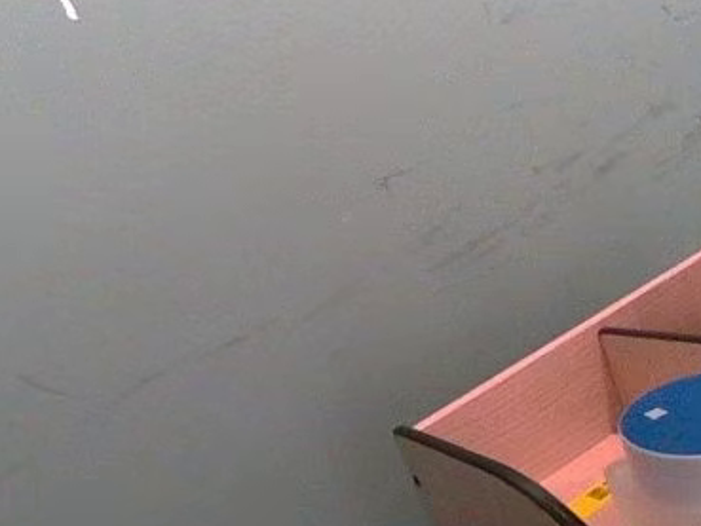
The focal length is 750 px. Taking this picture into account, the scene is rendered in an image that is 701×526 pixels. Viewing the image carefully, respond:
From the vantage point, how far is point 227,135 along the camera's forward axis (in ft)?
1.217

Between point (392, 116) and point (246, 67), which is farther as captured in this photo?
point (392, 116)

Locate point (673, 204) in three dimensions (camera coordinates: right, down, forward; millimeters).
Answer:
(202, -36, 487)

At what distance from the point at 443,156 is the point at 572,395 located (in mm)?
145

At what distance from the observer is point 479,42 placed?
1.375 ft

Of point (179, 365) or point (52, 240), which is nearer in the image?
point (52, 240)

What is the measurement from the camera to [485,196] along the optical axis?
1.421 ft

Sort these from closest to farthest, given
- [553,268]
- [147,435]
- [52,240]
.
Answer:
1. [52,240]
2. [147,435]
3. [553,268]

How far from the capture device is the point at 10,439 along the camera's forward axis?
34.7 cm

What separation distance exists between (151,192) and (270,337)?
97 mm

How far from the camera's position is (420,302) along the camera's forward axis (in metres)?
0.425

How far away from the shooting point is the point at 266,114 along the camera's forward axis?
1.239 ft

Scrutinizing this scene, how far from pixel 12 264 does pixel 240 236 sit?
0.361 ft

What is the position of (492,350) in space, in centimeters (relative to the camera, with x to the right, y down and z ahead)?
(8.4, 5.2, 44.9)

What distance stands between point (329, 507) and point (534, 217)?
0.676ft

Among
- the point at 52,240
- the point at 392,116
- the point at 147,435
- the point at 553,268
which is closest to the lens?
the point at 52,240

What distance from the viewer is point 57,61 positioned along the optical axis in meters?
0.336

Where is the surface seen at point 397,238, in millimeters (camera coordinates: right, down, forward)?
(25, -13, 415)

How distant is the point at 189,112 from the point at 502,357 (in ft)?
0.757

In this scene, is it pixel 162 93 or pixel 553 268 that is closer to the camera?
pixel 162 93

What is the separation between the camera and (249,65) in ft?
1.217

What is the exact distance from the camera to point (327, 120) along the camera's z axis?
0.390 meters

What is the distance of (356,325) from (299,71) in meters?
0.137
